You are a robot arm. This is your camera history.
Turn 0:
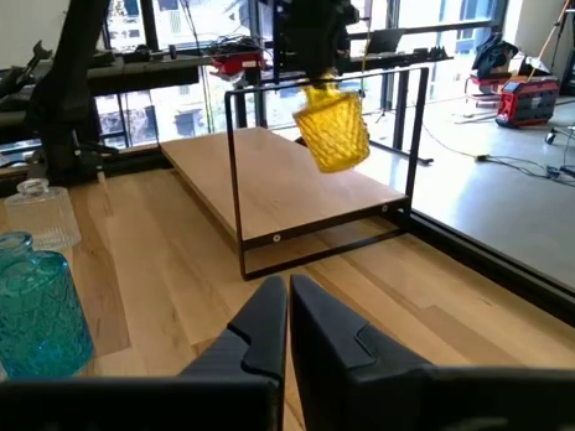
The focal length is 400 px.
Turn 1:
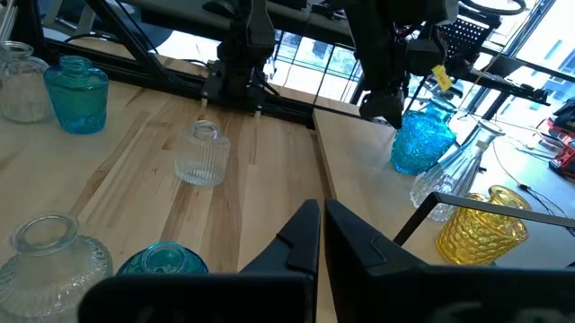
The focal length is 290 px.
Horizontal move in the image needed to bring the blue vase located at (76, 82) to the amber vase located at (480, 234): right.
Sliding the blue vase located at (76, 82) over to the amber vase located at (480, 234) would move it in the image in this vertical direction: down.
